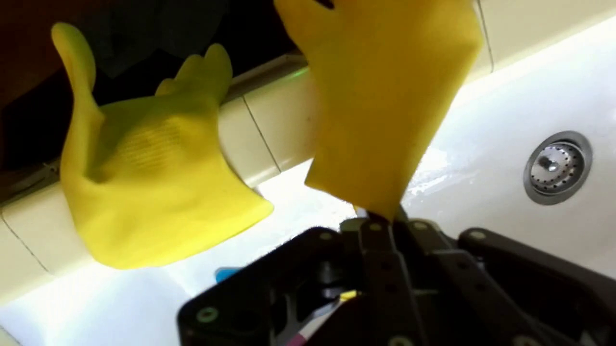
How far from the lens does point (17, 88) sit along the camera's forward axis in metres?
0.968

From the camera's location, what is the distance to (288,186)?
1.400 feet

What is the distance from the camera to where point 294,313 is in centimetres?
10.9

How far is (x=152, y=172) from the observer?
205mm

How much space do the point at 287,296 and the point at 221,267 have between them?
0.370 m

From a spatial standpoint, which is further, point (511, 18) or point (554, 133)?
point (554, 133)

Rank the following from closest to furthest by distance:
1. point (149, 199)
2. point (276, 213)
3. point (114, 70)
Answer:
point (149, 199) → point (276, 213) → point (114, 70)

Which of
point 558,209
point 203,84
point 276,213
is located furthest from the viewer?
point 558,209

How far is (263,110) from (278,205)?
23.6 centimetres

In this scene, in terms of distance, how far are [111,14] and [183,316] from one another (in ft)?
3.256

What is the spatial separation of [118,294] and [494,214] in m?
0.485

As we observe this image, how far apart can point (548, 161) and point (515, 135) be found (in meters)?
0.082

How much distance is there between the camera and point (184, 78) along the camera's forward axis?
0.277 m

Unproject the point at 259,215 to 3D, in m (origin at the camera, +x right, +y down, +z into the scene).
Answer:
(-0.042, 0.034, 0.294)

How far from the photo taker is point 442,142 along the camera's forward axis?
449 mm

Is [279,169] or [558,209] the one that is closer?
[279,169]

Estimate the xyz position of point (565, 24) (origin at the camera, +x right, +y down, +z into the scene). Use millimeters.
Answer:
(164, -97, 228)

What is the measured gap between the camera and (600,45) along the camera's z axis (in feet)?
1.435

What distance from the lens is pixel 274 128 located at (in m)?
0.215

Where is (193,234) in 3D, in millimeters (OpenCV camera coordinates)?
(-80, 41, 241)

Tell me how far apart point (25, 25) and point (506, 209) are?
1184mm

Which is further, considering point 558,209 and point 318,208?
point 558,209

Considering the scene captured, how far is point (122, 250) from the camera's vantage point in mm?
222
